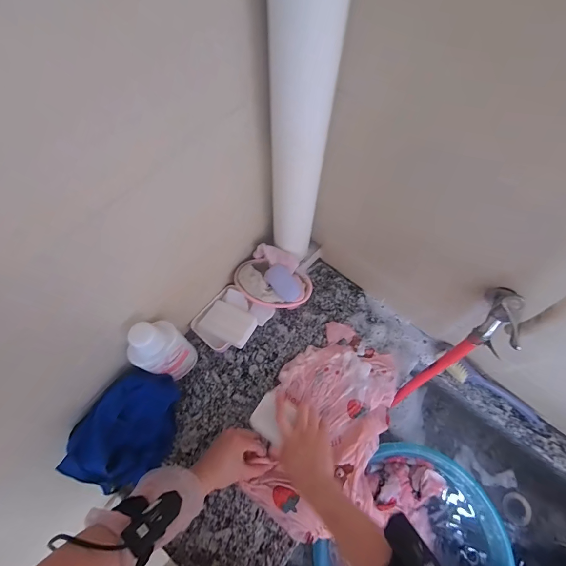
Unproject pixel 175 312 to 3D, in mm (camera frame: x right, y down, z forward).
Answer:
(-190, 52, 562)

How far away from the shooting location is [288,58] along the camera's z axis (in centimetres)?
31.6

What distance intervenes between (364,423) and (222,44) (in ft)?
1.993

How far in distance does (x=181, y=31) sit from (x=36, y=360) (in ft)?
1.238

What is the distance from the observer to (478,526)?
24.01 inches

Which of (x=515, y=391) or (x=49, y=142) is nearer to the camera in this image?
(x=49, y=142)

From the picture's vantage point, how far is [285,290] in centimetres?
62.4

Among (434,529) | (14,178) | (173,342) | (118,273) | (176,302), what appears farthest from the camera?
(434,529)

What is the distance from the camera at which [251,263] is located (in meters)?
0.649

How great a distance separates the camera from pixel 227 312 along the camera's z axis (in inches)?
25.50

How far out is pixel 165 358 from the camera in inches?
19.76

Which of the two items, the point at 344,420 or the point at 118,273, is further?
the point at 344,420

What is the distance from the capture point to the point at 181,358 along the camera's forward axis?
55.0cm

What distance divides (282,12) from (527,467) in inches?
37.79

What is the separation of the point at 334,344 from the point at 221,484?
0.322 m

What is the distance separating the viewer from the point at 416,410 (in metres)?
0.731

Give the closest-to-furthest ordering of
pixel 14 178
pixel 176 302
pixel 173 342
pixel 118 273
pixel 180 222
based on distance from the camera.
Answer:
pixel 14 178 < pixel 118 273 < pixel 180 222 < pixel 173 342 < pixel 176 302

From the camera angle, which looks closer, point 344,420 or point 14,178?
point 14,178

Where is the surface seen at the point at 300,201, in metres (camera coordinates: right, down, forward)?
(0.029, -0.134, 0.520)

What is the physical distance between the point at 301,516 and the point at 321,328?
0.331 m

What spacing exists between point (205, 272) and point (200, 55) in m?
0.326

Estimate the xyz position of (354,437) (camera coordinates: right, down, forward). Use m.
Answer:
(0.131, 0.283, 0.580)

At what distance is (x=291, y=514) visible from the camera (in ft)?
1.754
